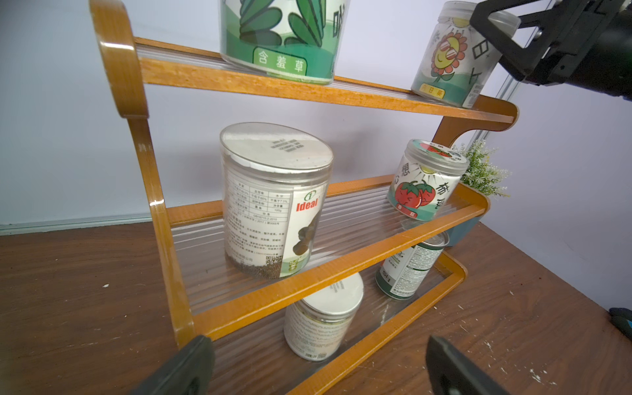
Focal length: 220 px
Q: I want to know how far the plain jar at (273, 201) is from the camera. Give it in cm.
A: About 15.1 centimetres
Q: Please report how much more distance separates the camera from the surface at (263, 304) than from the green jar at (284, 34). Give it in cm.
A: About 4.1 centimetres
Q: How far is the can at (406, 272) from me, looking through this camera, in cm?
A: About 35.7 centimetres
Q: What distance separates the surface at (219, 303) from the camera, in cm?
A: About 16.3 centimetres
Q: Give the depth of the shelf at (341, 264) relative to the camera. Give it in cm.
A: About 21.7 centimetres
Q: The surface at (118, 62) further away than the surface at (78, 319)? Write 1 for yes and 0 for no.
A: 0
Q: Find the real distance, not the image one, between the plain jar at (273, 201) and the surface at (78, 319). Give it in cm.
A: About 33.6 centimetres
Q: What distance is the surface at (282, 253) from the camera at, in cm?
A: About 18.1 centimetres
